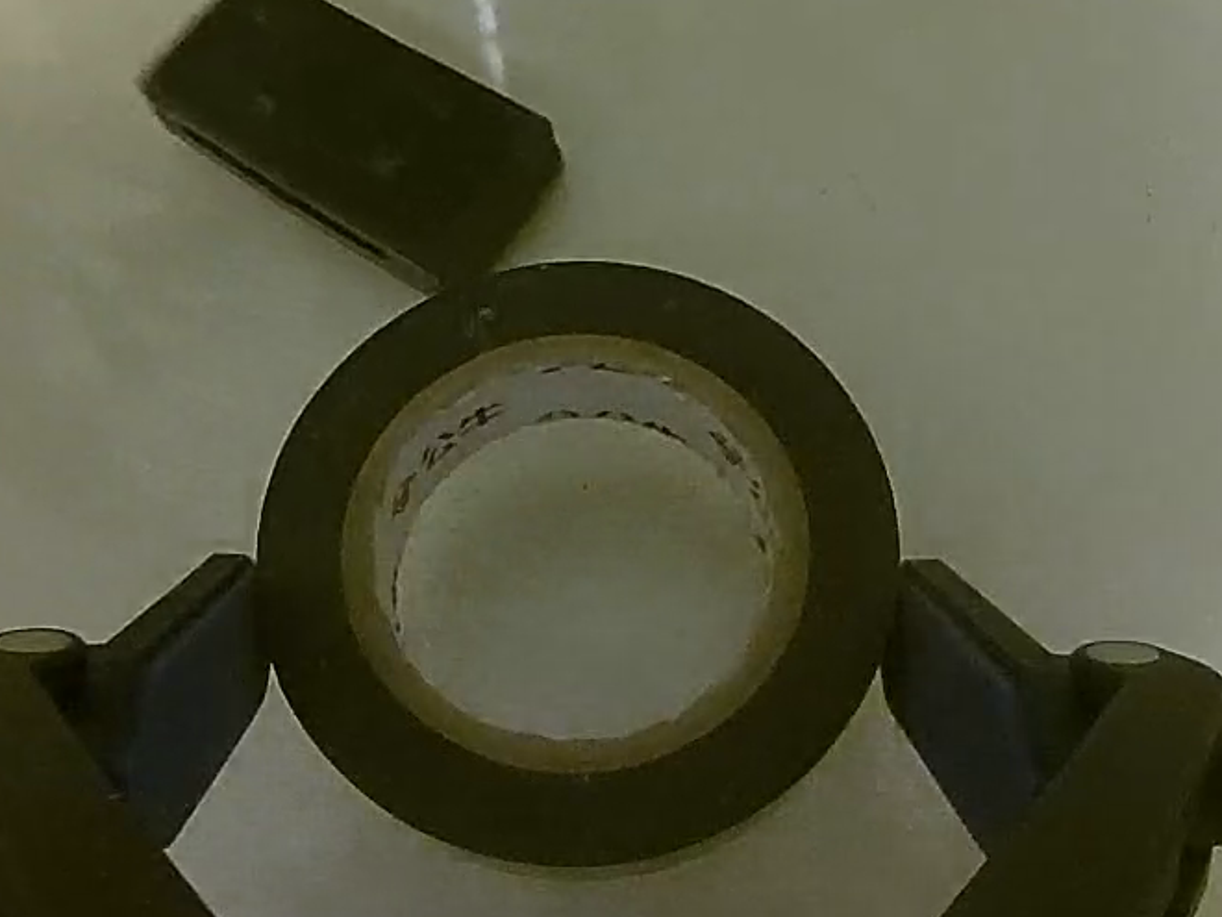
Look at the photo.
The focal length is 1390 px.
the black tape roll near (552, 341) how wide
6.6cm

